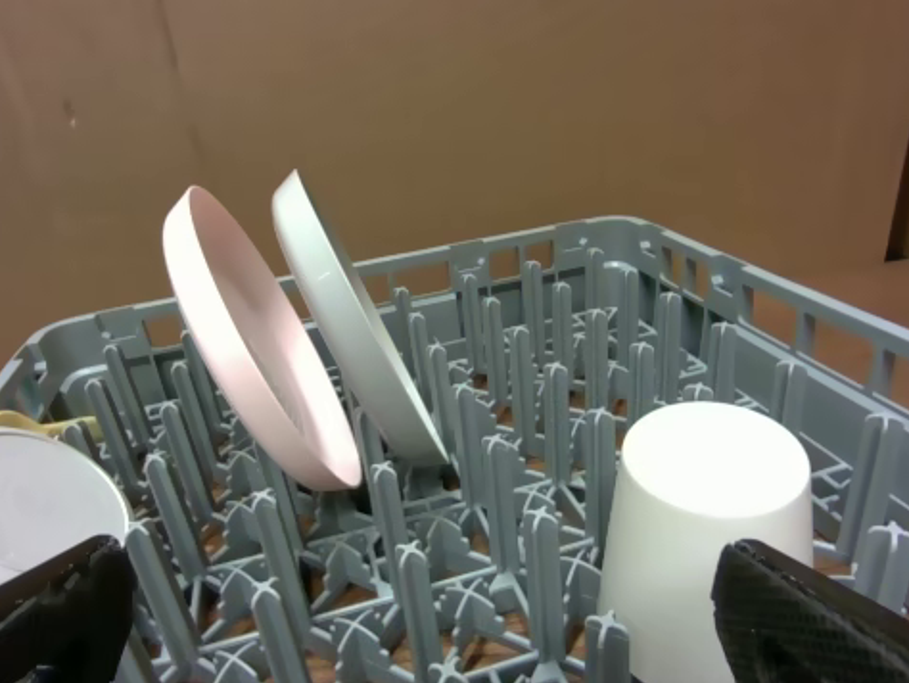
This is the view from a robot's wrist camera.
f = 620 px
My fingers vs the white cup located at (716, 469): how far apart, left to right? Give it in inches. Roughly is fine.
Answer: right by 4 in
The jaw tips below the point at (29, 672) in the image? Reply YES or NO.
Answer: NO
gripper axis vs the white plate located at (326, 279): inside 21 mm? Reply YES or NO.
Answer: NO
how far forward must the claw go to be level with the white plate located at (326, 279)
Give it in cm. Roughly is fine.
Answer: 18 cm
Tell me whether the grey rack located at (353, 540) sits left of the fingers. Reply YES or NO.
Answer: YES
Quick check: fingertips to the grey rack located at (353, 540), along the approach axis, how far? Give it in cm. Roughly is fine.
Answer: 19 cm
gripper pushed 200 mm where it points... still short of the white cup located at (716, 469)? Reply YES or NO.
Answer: NO
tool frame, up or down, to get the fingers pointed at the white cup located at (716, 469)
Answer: down
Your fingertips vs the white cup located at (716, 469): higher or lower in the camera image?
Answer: lower
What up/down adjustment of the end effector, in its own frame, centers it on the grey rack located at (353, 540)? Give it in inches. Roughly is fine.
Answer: down by 6 in
